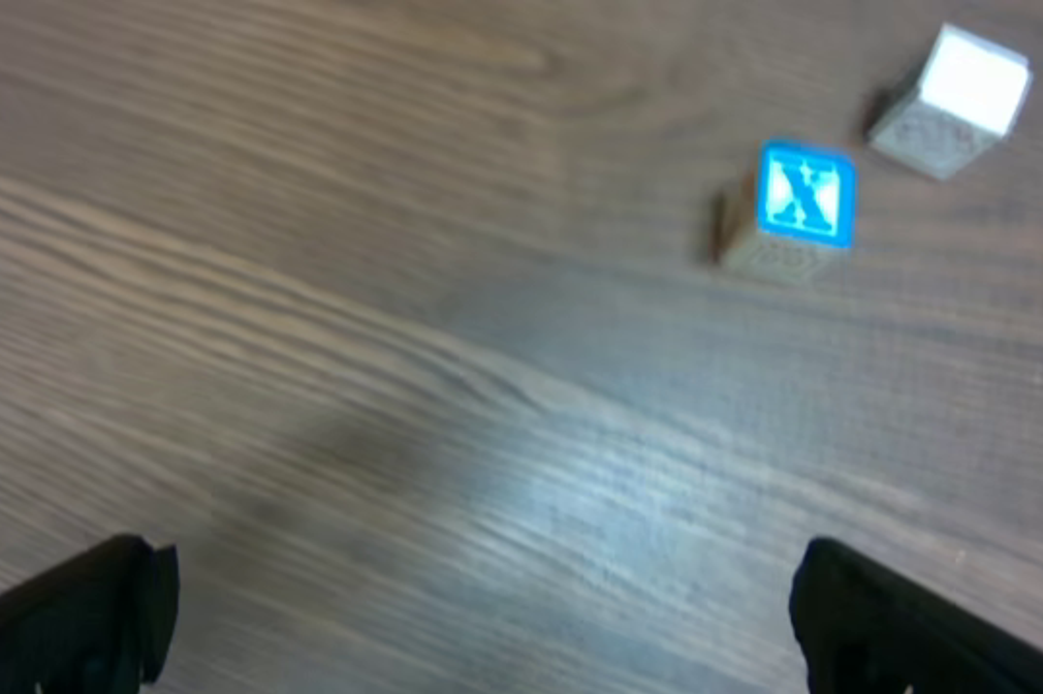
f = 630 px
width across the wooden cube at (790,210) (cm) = 4
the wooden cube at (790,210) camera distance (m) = 0.20
